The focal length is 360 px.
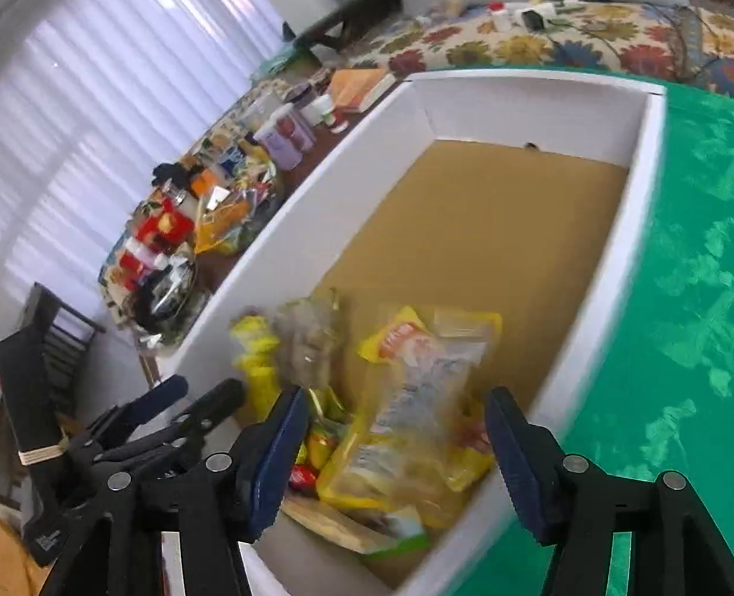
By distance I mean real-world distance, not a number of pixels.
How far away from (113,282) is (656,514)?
1.31m

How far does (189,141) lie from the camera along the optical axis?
2.37 meters

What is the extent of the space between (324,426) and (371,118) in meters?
0.33

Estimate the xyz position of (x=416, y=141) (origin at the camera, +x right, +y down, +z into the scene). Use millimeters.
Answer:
(62, -204, 435)

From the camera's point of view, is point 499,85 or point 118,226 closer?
point 499,85

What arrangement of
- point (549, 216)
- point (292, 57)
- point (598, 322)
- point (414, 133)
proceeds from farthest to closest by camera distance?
1. point (292, 57)
2. point (414, 133)
3. point (549, 216)
4. point (598, 322)

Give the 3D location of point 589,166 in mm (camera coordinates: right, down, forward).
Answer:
(233, -141, 309)

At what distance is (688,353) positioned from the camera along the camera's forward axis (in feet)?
0.61

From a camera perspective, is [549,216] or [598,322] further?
[549,216]

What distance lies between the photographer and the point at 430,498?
21.9 centimetres

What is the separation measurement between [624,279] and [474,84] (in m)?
0.29

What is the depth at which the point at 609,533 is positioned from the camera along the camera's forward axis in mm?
48

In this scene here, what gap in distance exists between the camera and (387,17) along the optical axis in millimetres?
1263

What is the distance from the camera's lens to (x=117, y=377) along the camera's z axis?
187.7 centimetres

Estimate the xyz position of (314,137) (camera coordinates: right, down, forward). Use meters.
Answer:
(-0.131, -0.387, 0.805)

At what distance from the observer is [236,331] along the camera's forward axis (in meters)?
0.34

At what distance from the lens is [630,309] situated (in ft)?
0.75

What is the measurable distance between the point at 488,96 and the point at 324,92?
696 millimetres

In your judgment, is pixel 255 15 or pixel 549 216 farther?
pixel 255 15

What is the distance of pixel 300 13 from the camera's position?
131.0 centimetres

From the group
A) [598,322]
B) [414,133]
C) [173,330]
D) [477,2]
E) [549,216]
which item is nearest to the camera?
[598,322]

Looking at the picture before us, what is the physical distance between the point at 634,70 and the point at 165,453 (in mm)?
928

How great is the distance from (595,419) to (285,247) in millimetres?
323
